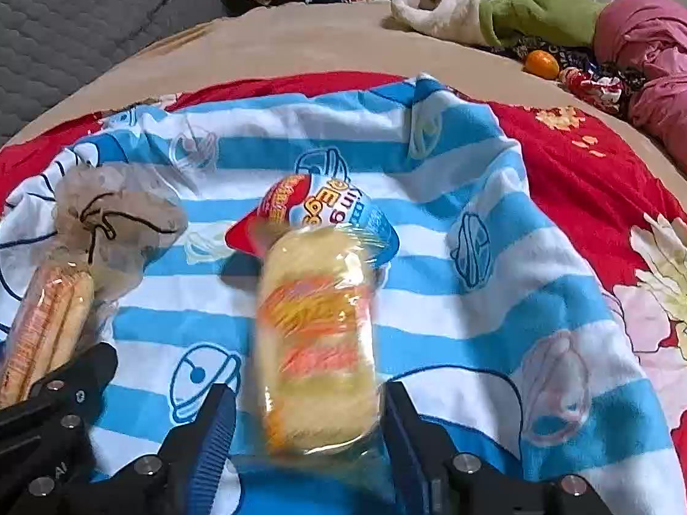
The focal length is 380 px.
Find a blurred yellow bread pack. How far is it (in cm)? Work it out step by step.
Position in the image: (314, 346)
Endpoints: (255, 343), (372, 338)
Span in pixels = √((372 - 255)² + (343 - 338)²) = 117 px
Real span ≈ 3.9 cm
Distance = focal length × real span / span in pixels = 380 × 3.9 / 117 = 12.7 cm
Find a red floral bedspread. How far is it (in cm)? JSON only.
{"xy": [619, 187], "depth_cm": 19.7}
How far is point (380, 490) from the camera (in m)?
0.118
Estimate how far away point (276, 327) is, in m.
0.124
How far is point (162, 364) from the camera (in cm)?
16.1
